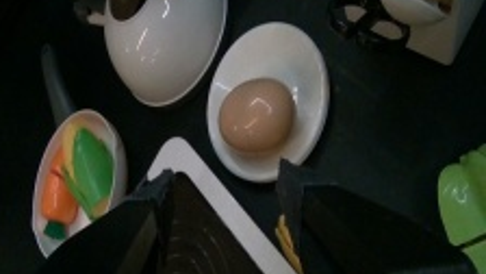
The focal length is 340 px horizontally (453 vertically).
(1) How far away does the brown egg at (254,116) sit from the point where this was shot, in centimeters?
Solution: Around 23.9cm.
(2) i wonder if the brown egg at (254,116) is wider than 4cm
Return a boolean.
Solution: True
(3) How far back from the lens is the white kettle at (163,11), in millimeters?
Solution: Around 276mm.
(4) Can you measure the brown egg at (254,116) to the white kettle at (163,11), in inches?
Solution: Around 4.0in.
